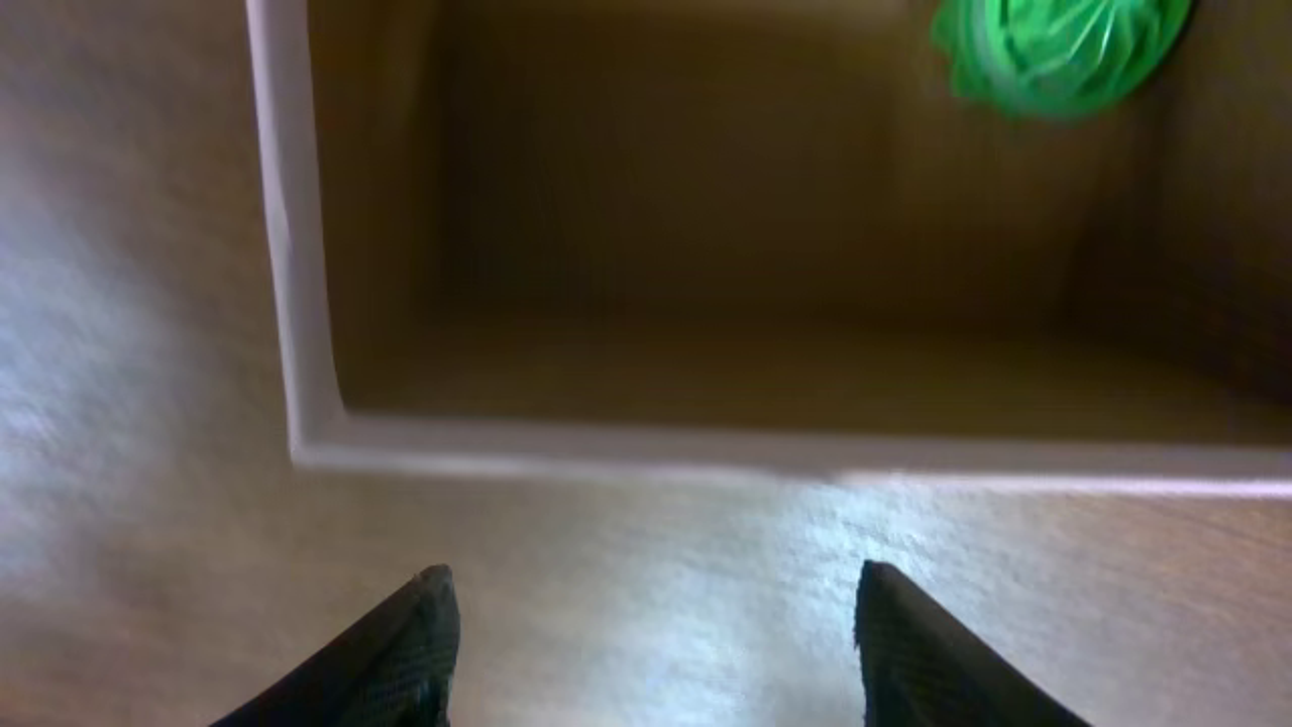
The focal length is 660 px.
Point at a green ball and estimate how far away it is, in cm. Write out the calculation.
Pixel: (1052, 57)
Edges: (951, 58), (1165, 58)
Apparent span = 1165 - 951 = 214 px
Real span ≈ 5.2 cm
Distance = focal length × real span / apparent span = 660 × 5.2 / 214 = 16.0 cm
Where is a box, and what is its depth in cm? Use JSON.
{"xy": [671, 249], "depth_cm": 18.2}
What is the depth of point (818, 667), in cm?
23.8
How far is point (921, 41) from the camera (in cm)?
17.0
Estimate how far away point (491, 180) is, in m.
0.172
